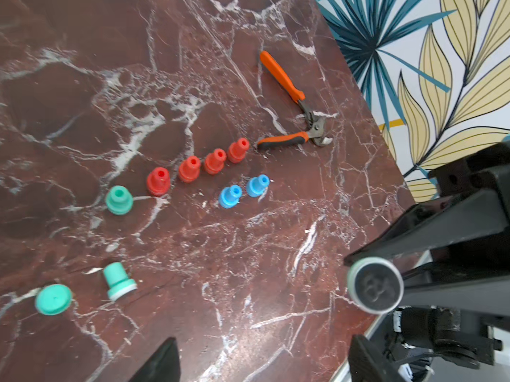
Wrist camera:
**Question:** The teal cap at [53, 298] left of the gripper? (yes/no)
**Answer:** Yes.

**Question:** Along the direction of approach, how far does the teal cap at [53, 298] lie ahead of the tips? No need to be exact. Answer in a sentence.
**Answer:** The fingertips would come level with the teal cap at [53, 298] after a forward move of 4 inches.

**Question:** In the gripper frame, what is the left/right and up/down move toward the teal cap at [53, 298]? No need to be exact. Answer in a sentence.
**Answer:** To line the gripper up with the teal cap at [53, 298] in its own frame, it should move 8 inches to the left and 4 inches down.

